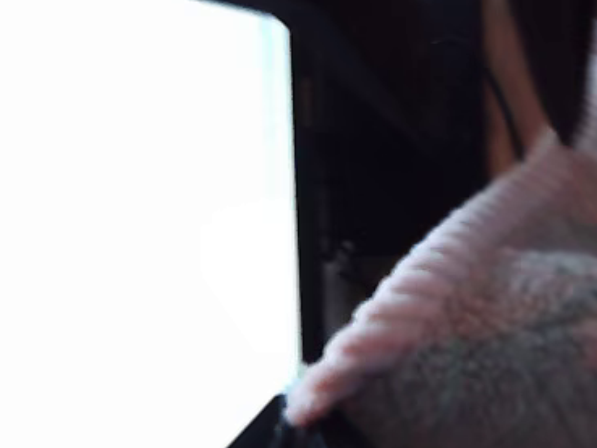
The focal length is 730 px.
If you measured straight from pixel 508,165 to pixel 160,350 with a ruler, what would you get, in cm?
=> That's roughly 24.3 cm.
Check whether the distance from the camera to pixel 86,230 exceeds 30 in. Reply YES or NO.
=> NO
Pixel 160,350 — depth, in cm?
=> That's 39.8 cm.
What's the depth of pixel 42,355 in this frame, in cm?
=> It's roughly 36.5 cm from the lens.
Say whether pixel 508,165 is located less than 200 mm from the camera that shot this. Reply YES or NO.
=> NO
